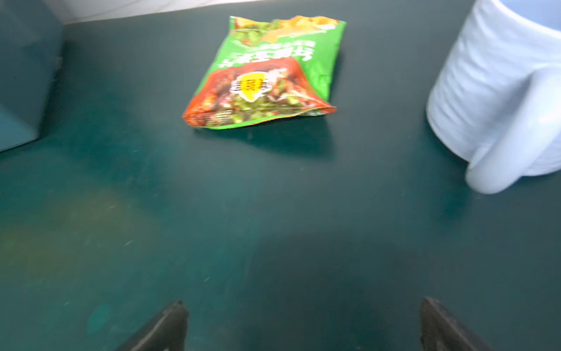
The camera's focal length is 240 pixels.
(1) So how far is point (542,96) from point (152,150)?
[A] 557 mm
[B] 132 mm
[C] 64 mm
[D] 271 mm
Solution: [D]
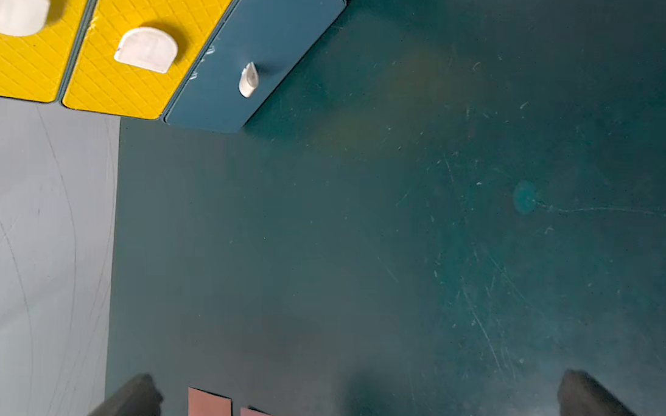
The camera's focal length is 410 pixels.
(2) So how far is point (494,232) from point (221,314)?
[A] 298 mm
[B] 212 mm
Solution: [A]
